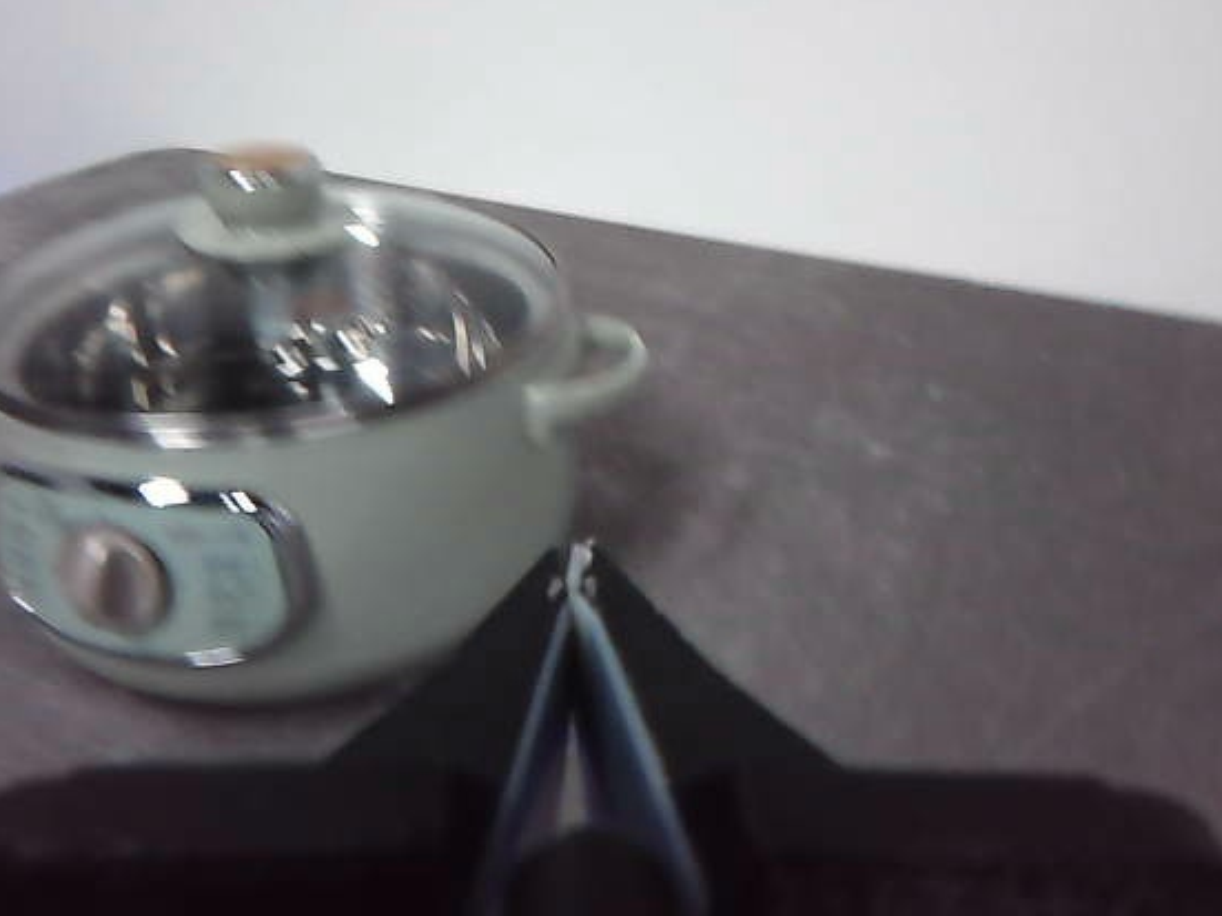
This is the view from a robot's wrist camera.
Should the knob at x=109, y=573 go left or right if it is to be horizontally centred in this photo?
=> Right.
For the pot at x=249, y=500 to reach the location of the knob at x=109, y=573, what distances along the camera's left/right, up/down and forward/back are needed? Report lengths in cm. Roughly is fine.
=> 5 cm left, then 2 cm down, then 0 cm forward.
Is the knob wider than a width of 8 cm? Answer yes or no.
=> No.
